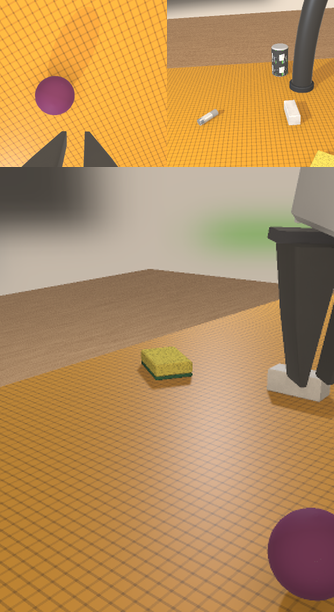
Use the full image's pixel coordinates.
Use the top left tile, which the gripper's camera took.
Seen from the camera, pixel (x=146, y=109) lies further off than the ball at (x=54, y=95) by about 9.0 centimetres.
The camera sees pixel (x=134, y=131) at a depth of 38.7 centimetres.
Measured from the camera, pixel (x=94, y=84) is 34.3 centimetres away.
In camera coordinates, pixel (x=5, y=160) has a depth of 39.8 centimetres.
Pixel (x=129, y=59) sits 32.9 centimetres from the camera.
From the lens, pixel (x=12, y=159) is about 39.8 centimetres away.
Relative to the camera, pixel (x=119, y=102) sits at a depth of 35.9 centimetres.
